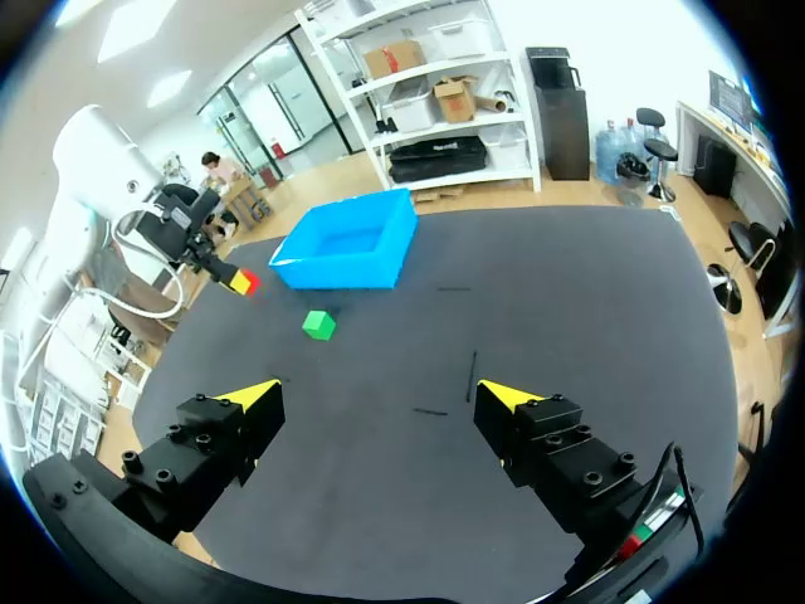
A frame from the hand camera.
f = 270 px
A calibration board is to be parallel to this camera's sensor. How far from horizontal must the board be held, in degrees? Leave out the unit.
43
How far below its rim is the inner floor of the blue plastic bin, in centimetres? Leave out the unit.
7.0
